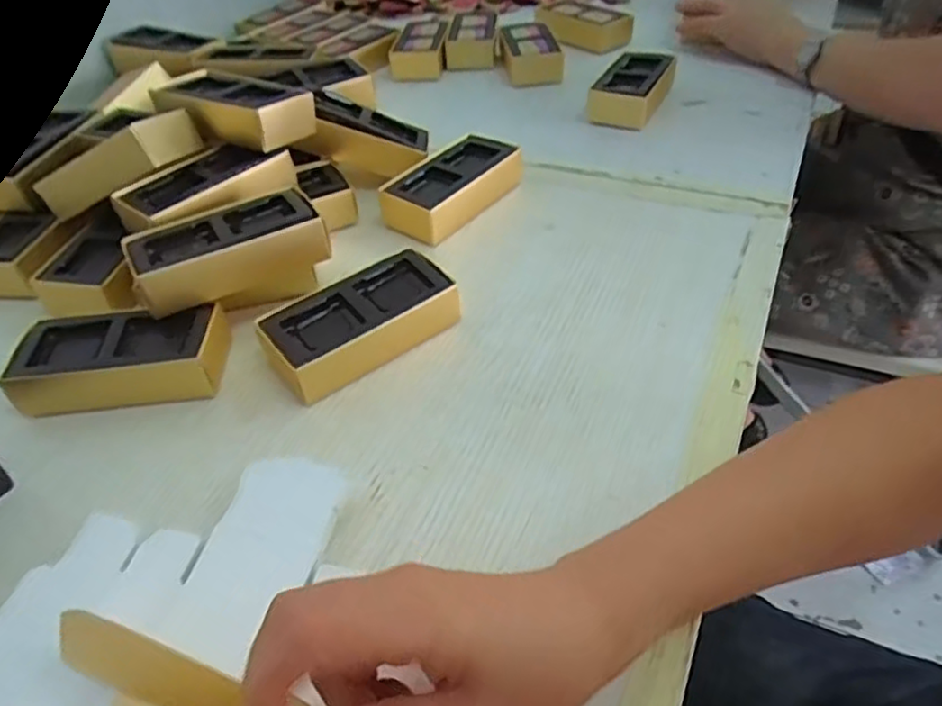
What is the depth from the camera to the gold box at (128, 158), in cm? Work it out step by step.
Edges: (42, 199), (192, 120)
True size across the view: about 12.4 cm
Size in the image = sqrt((192 - 42)^2 + (199 - 120)^2) = 170 px
Focal length: about 660 px
Depth = focal length * true size / size in the image = 660 * 12.4 / 170 = 48.1 cm
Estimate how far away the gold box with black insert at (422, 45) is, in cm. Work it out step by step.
Edges: (419, 19), (419, 81)
True size across the view: about 7.3 cm
Size in the image = 81 - 19 = 62 px
Depth = focal length * true size / size in the image = 660 * 7.3 / 62 = 77.7 cm
